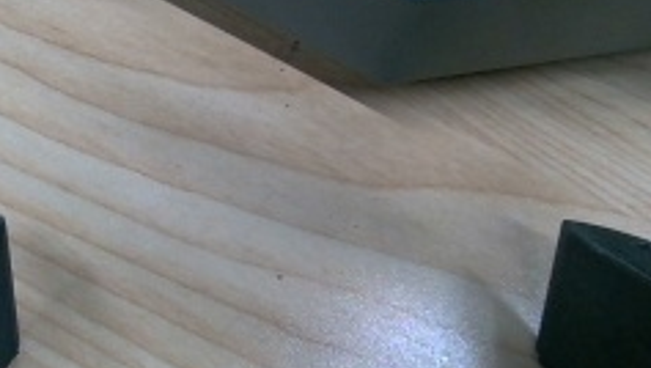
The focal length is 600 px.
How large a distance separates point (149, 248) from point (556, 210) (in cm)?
9.8

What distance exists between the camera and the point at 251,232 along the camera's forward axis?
0.137 metres

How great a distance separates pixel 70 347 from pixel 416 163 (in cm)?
9.4

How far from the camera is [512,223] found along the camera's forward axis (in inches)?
5.93

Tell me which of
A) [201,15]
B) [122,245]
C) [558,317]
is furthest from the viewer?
[201,15]

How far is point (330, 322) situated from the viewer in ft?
0.423

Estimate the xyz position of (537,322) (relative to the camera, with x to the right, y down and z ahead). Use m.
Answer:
(0.041, 0.028, 0.127)

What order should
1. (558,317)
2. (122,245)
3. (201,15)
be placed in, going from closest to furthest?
(558,317), (122,245), (201,15)

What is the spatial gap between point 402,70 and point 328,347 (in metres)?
0.062

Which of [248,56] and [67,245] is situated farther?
[248,56]

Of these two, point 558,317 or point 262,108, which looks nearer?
point 558,317

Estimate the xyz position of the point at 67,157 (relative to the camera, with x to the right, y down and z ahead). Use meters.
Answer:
(-0.063, -0.007, 0.138)

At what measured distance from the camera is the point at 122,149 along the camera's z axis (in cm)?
14.2

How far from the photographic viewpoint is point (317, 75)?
0.166 meters

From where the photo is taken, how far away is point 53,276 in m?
0.110

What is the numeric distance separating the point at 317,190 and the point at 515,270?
48mm

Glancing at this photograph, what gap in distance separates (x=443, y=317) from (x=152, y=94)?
0.294 feet

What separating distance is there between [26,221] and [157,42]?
63 mm

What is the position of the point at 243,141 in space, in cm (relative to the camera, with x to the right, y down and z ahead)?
(-2.1, -1.1, 15.0)

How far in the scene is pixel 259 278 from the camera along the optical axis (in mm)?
131

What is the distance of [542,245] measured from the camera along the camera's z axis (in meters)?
0.147

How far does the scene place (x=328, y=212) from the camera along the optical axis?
144 millimetres

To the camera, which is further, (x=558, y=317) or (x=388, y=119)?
(x=388, y=119)
